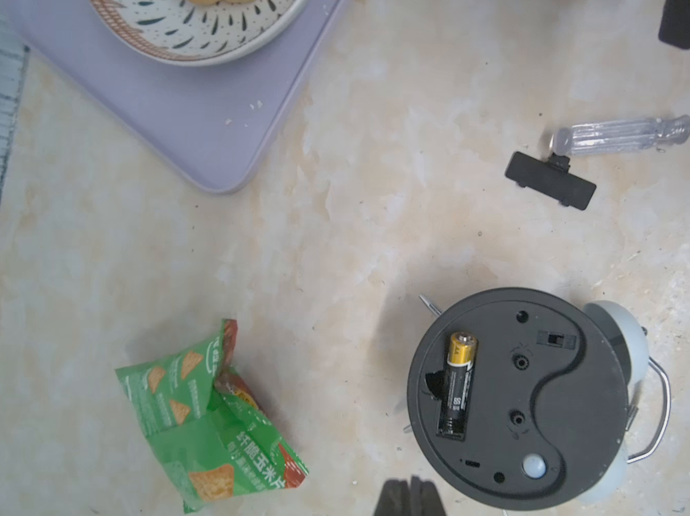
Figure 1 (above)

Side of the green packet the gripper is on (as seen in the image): right
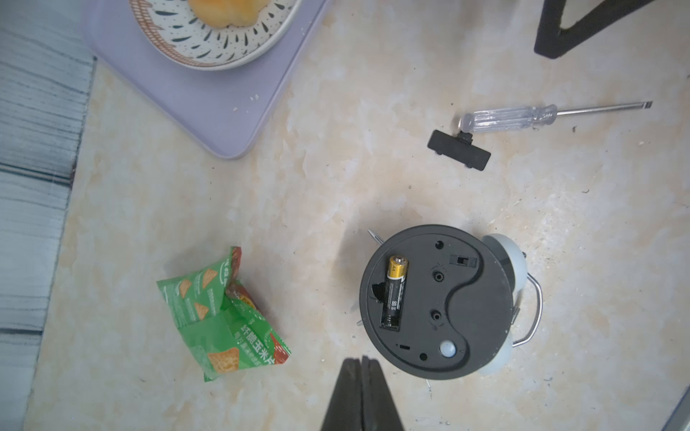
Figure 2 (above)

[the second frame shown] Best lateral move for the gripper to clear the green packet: right.
